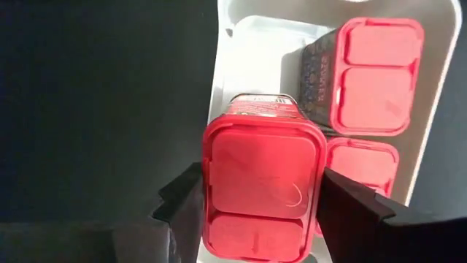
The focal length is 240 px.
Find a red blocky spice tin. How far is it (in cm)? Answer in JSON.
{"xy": [360, 62], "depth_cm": 13.9}
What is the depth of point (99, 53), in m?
0.219
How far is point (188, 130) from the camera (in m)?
0.230
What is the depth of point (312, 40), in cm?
21.0
